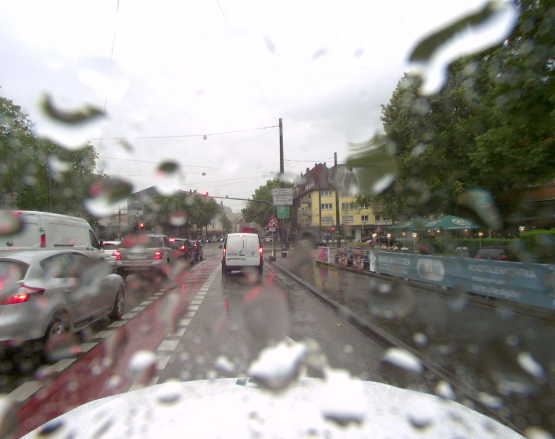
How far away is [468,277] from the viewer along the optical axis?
8.04 m

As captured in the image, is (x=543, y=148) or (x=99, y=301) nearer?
(x=99, y=301)

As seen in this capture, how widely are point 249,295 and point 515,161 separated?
994 cm

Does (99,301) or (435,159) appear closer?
(99,301)

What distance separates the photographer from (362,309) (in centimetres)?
723

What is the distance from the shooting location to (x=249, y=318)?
14.4 meters

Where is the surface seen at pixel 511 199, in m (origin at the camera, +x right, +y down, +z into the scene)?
(21.70, -1.75, 35.64)

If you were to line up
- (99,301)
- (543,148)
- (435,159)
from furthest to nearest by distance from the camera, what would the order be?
1. (435,159)
2. (543,148)
3. (99,301)

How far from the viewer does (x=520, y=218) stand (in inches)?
1205

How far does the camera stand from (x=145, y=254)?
13123 mm

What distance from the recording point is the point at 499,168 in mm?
11629

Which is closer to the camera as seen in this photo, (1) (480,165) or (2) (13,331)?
(2) (13,331)

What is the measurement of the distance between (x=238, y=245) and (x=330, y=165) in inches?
756

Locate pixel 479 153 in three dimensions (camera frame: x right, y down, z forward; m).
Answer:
(6.21, -2.00, 11.84)

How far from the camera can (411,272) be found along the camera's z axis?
10.5 meters

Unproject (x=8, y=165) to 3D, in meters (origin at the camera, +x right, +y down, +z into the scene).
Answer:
(-27.66, -5.44, 36.91)

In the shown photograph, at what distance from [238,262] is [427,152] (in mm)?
23332

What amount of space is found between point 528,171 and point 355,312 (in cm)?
774

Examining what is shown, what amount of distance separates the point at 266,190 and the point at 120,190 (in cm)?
1356

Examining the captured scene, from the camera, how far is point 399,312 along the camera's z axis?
6.76 meters

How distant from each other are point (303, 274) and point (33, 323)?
28.7m

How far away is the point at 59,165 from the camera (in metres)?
56.8

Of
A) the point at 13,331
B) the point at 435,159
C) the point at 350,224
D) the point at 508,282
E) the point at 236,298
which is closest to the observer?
the point at 13,331
